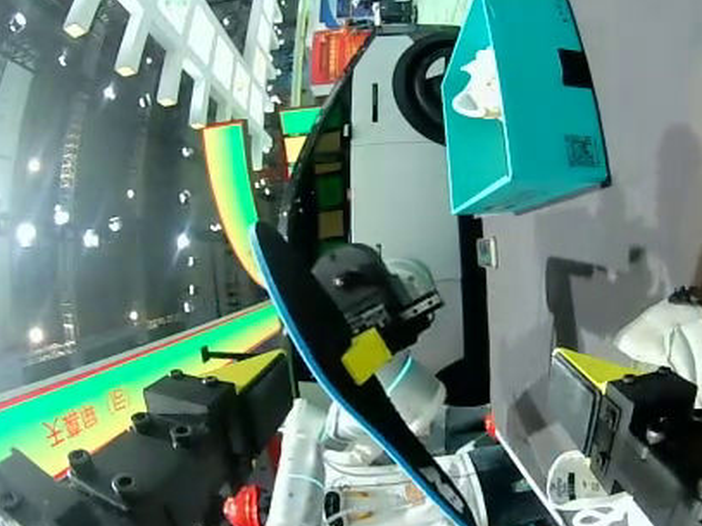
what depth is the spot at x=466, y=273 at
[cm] about 270.8 cm
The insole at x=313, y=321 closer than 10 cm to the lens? nope
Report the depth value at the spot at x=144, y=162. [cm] about 544.7 cm
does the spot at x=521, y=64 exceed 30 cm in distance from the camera yep
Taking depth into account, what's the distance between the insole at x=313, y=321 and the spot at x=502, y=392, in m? about 0.863 m
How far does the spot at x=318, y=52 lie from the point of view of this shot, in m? about 6.203 m
